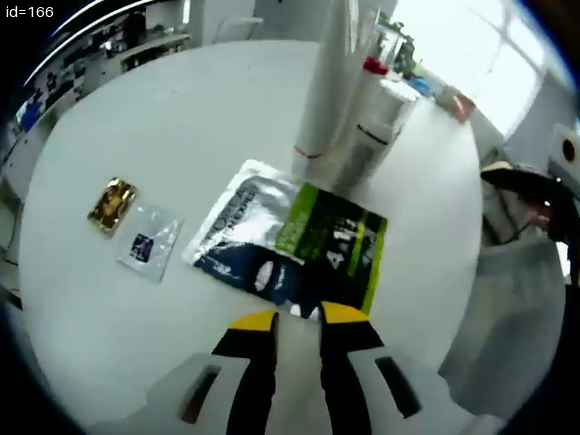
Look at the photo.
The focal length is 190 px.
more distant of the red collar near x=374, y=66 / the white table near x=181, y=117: the white table
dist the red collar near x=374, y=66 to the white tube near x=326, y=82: 6 cm
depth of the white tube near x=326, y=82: 11 cm
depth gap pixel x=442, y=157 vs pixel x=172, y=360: 23 cm
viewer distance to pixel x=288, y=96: 30 cm
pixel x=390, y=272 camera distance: 16 cm
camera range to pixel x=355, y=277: 15 cm
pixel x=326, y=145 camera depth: 16 cm
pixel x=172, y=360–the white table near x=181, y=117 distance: 30 cm
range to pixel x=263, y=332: 8 cm
